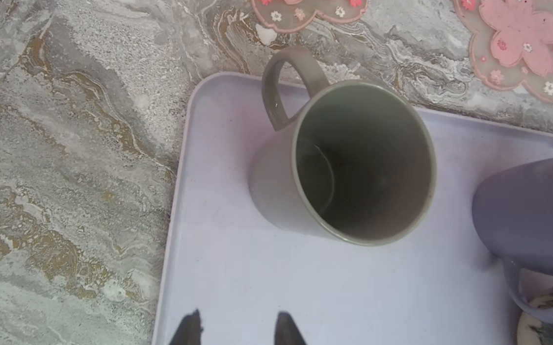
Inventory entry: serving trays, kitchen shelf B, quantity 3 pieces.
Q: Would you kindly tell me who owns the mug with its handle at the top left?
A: I'm afraid I can't tell who owns the mug from a photo.
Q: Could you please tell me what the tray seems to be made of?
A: Plastic, it seems
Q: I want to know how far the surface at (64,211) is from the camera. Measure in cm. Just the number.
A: 23.4
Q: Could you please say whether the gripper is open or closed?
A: It's open
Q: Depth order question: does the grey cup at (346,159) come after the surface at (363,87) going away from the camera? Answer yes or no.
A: yes
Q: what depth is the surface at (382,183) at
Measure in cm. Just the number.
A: 22.2
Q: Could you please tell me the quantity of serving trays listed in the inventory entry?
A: 3 pieces
